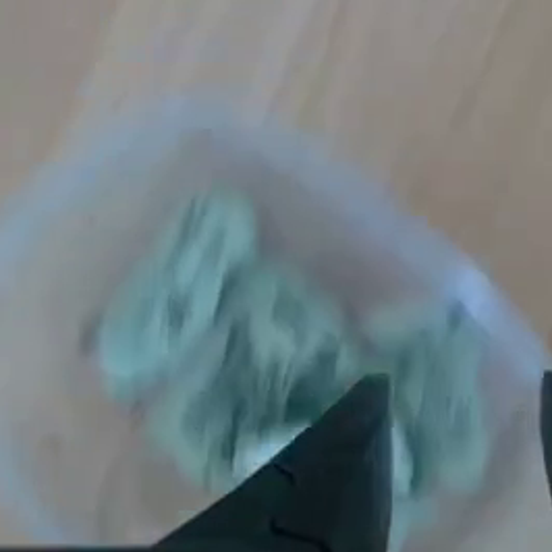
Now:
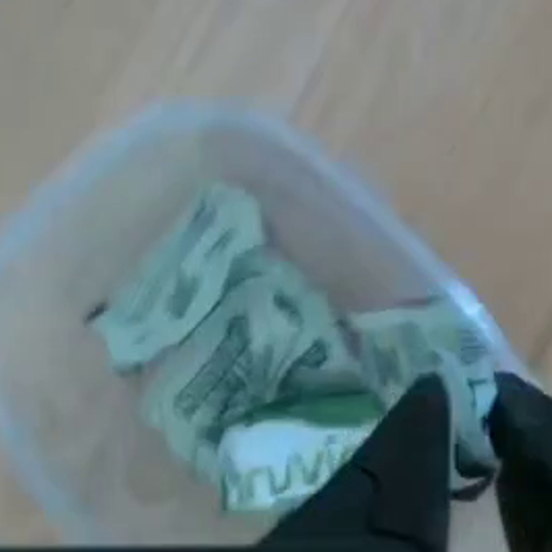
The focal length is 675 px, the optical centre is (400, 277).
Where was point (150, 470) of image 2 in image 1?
[162, 490]
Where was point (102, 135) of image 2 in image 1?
[76, 143]
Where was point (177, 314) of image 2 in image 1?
[175, 325]
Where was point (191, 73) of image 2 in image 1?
[164, 67]
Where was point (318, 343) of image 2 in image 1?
[324, 349]
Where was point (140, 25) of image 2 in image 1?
[103, 20]
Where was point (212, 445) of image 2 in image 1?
[226, 463]
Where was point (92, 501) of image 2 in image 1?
[105, 526]
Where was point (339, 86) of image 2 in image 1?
[324, 67]
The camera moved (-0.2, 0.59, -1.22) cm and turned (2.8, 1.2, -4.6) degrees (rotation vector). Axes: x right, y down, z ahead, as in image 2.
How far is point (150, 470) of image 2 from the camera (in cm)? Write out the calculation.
In image 1: (162, 490)
Lens distortion: small
Corrected for the turn = (162, 490) rotated by (-2.8, -1.2, 4.6) degrees = (124, 508)
Parallax in y = 508 − 470 = 38 px
Pixels from centre = 508 − 277 = 231 px
Depth = (focal length × move down − pixels from centre × move ahead) ÷ parallax = (675 × 0.59 − 231 × (-1.22)) ÷ 38 = (398.25 − (-281.82)) ÷ 38 = 680.07 ÷ 38 = 17.9 cm
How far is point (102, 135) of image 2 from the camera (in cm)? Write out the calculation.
In image 1: (76, 143)
Lens distortion: small
Corrected for the turn = (76, 143) rotated by (-2.8, -1.2, 4.6) degrees = (72, 150)
Parallax in x = 72 − 102 = -30 px
Pixels from centre = 72 − 400 = -328 px
Depth = (focal length × move right − pixels from centre × move ahead) ÷ parallax = (675 × (-0.2) − (-328) × (-1.22)) ÷ (-30) = (-135 − 400.16) ÷ (-30) = -535.16 ÷ (-30) = 17.8 cm
